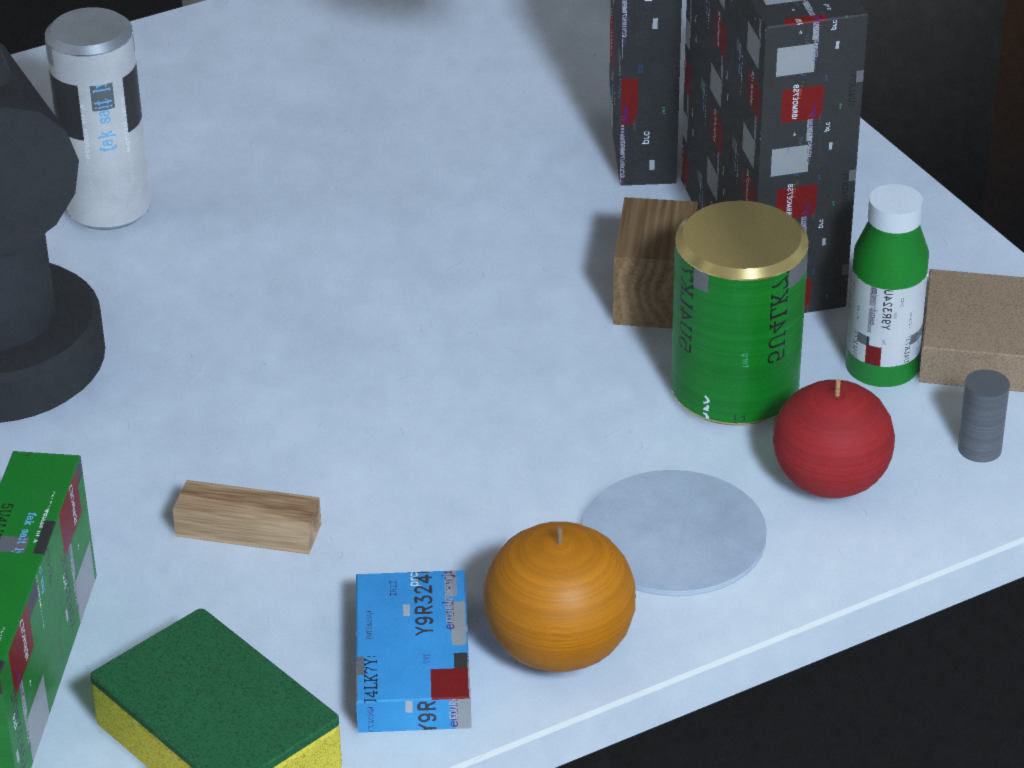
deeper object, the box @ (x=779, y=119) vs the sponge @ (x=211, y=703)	The box.
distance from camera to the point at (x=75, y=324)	1.66 metres.
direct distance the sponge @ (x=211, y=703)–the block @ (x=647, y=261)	0.42 metres.
